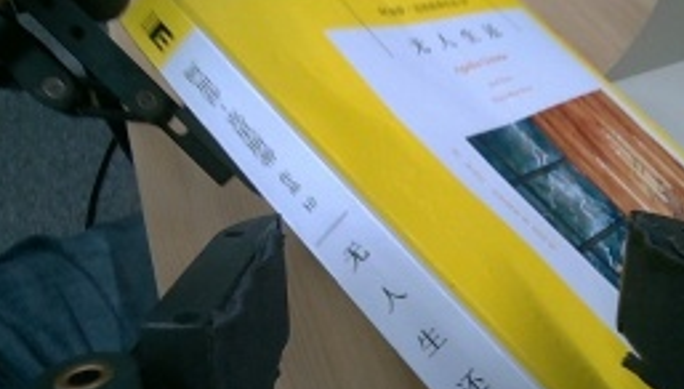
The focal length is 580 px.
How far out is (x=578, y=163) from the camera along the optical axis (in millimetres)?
165

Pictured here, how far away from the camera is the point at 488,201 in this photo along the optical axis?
14.2 cm

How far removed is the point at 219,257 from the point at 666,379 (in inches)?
2.62

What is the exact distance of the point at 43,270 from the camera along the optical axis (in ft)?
1.163

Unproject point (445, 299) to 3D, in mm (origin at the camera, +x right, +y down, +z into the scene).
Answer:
(21, 22, 117)

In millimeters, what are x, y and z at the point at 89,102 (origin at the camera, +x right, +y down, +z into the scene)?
(-70, -26, 172)

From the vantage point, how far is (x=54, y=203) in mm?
1258

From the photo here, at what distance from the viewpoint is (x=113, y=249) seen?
36.2 centimetres

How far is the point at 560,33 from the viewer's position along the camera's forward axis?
351 mm

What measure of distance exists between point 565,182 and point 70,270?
29.6 centimetres

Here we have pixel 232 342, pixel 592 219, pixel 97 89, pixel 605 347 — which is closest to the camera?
pixel 232 342

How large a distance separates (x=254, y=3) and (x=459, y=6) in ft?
0.264

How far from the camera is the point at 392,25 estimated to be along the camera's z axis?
179mm

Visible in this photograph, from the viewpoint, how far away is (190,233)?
276mm

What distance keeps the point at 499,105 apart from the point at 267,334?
0.114 metres

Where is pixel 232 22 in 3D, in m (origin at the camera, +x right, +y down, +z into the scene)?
(-0.026, -0.042, 0.147)

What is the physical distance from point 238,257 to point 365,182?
0.052 m

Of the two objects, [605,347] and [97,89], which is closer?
[605,347]

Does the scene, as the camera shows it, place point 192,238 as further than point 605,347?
Yes

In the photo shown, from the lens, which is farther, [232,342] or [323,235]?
[323,235]

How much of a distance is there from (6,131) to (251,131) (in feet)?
4.858

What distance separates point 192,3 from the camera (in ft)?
0.479

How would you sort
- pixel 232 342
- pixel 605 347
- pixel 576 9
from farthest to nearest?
pixel 576 9
pixel 605 347
pixel 232 342
